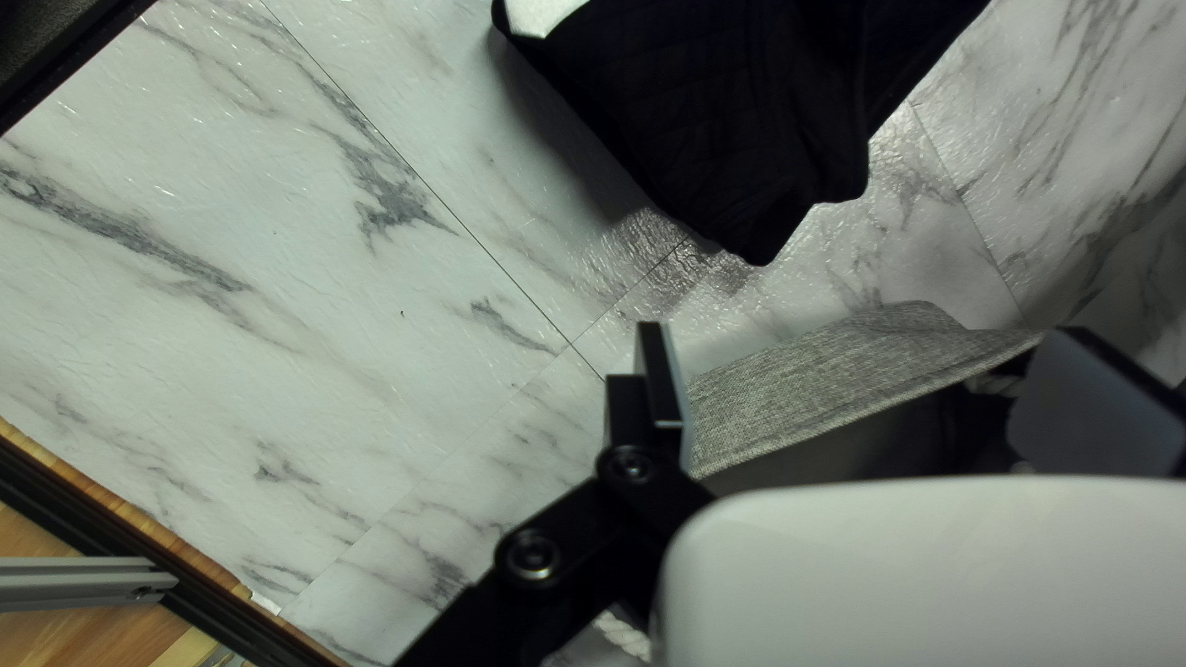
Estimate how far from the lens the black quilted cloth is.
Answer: 344 mm
